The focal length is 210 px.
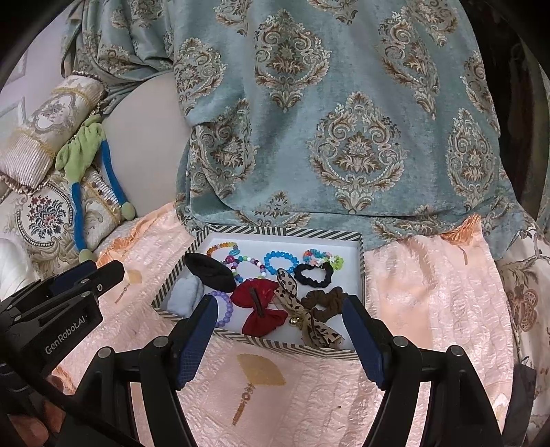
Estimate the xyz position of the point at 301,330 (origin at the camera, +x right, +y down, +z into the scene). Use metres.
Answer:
(0.034, 0.121, 0.279)

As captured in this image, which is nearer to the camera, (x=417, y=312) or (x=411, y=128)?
(x=417, y=312)

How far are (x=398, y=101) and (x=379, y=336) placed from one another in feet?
1.440

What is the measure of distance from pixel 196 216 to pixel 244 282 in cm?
27.3

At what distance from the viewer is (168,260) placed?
1.395 ft

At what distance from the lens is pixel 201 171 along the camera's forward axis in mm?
489

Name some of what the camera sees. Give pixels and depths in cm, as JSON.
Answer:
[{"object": "brown scrunchie", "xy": [325, 301], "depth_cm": 29.2}, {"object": "black clip", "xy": [210, 272], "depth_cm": 35.4}, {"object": "leopard bow", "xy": [303, 315], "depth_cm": 28.4}, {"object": "pink quilt", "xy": [430, 285], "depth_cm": 29.2}, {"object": "black scrunchie", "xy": [315, 275], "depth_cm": 35.6}, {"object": "striped-rim white tray", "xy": [362, 272], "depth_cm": 31.5}]

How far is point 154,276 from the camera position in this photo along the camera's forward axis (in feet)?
1.349

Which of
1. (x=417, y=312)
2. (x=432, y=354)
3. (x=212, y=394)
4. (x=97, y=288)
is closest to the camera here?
(x=432, y=354)

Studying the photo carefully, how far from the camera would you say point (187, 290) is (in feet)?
1.066

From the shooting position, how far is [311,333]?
25.4 centimetres

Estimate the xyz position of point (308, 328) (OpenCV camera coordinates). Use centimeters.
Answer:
(4.1, 11.2, 26.3)

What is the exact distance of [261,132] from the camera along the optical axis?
412mm

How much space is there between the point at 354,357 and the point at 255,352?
0.133 meters

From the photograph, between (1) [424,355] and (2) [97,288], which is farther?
(2) [97,288]

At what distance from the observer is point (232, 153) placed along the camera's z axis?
0.491m

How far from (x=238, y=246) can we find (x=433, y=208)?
44.5cm

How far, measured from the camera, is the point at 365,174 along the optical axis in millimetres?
406
